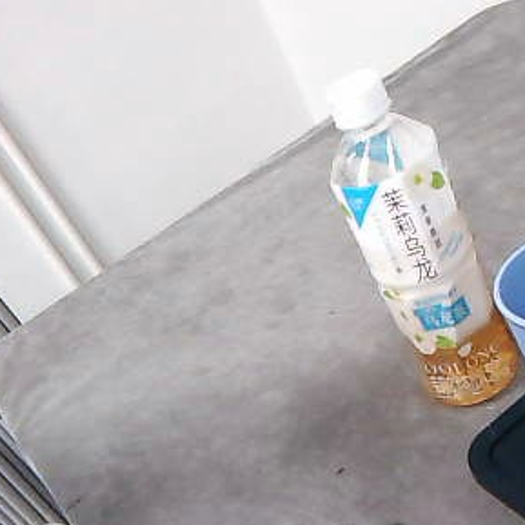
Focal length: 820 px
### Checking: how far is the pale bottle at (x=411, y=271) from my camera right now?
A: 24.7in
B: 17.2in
B

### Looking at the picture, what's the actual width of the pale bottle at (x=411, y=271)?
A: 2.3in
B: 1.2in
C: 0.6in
A

